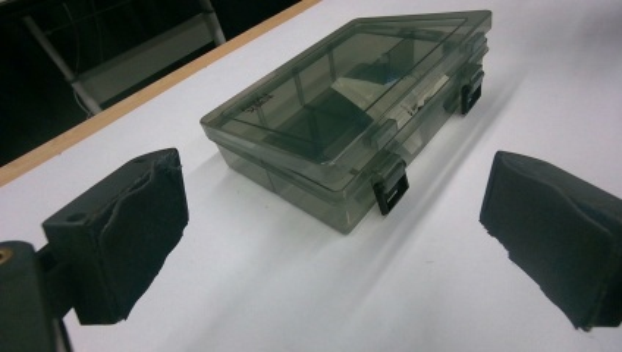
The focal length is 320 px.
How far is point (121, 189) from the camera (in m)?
0.070
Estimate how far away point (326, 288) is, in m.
0.173
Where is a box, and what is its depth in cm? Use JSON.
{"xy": [411, 71], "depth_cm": 20.1}
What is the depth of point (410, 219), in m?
0.193
